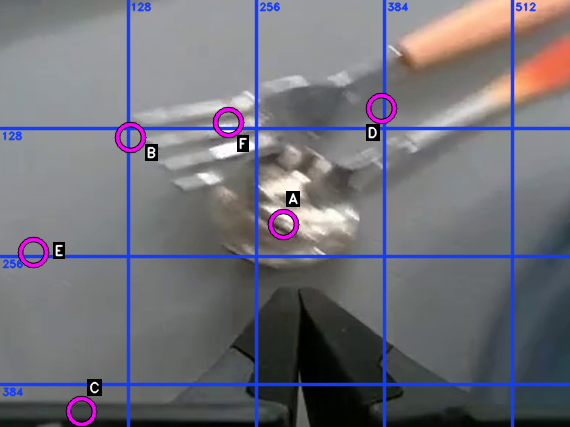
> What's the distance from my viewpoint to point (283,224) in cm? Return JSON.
{"estimate_cm": 12.3}
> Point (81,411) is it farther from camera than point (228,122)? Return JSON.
{"estimate": false}
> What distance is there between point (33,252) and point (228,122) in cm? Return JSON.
{"estimate_cm": 6.3}
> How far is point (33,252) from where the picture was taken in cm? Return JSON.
{"estimate_cm": 11.6}
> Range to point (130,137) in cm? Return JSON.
{"estimate_cm": 13.3}
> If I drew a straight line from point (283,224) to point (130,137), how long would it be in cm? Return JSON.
{"estimate_cm": 5.2}
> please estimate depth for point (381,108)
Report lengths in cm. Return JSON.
{"estimate_cm": 16.1}
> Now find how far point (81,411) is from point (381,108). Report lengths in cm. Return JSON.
{"estimate_cm": 14.5}
